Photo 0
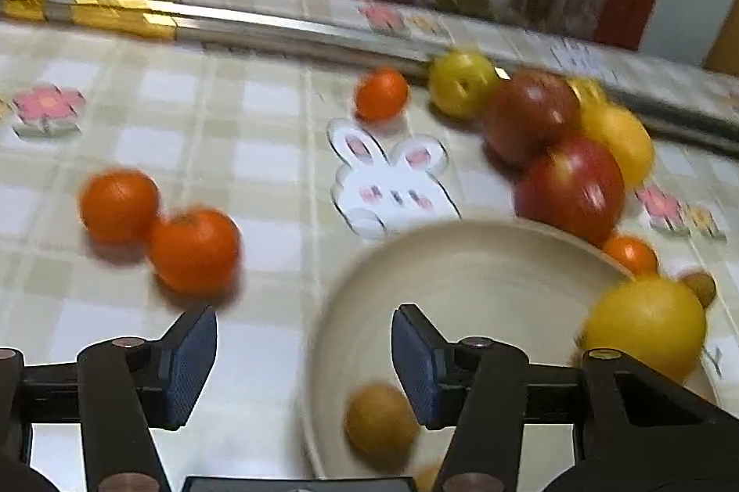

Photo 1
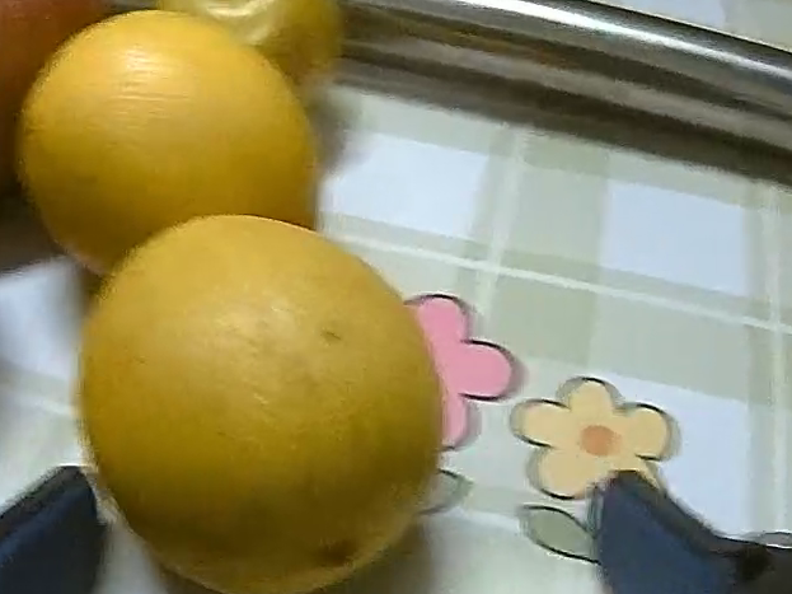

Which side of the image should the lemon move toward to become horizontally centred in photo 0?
left
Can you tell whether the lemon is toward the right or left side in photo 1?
left
